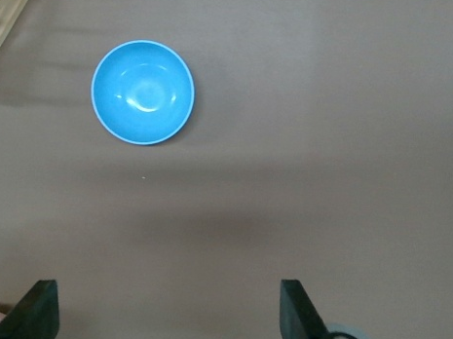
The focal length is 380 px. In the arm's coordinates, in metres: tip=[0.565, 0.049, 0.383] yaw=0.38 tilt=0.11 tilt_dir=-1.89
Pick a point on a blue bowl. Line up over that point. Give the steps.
Blue bowl: pixel (142, 85)
Where the gripper would land: (205, 143)
Offset right in the picture: about -0.084 m
Offset up in the picture: about 0.085 m
Picture right, in the arm's axes = (cos(yaw), sin(yaw)) = (cos(0.38), sin(0.38)) = (0.929, 0.371)
Picture up, in the arm's axes = (-sin(yaw), cos(yaw)) = (-0.371, 0.929)
Move = offset right * picture right + offset up * picture up = -0.084 * (0.929, 0.371) + 0.085 * (-0.371, 0.929) = (-0.110, 0.048) m
Target = tip + move = (0.565, 0.049) + (-0.110, 0.048) = (0.455, 0.097) m
Distance to move = sqrt((-0.110)^2 + 0.048^2) = 0.120 m
Already lined up (within 0.02 m)? 0.120 >= 0.02, so no
